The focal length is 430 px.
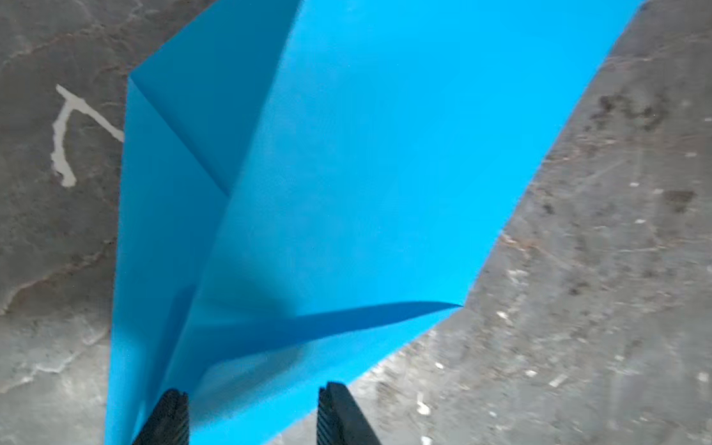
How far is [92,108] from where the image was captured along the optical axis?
100mm

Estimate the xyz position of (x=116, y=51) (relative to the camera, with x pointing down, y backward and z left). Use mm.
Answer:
(-42, -99, 63)

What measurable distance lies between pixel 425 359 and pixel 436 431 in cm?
2.6

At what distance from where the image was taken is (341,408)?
0.296ft

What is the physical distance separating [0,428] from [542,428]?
18.2 cm

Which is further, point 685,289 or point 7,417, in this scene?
point 685,289

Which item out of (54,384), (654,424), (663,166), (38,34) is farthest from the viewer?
(654,424)

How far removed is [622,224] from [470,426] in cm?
8.6

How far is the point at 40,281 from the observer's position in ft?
0.341

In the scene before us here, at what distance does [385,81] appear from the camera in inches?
3.28

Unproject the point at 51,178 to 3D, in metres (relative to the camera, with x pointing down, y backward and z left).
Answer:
(-0.011, -0.099, 0.081)

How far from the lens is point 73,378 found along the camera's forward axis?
0.373ft

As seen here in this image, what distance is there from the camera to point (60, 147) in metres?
0.098

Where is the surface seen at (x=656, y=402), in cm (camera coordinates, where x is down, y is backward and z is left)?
(6.2, -20.5, -10.9)

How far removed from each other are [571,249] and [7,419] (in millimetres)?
187

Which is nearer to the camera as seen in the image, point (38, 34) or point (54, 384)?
point (38, 34)

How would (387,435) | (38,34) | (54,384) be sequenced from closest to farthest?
(38,34), (54,384), (387,435)

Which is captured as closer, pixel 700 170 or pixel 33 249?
pixel 33 249

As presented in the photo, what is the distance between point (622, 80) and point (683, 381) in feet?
0.376

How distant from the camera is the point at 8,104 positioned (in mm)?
91

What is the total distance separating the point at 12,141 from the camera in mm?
93

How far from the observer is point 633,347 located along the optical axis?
0.194 metres

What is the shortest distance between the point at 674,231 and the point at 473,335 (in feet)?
0.278
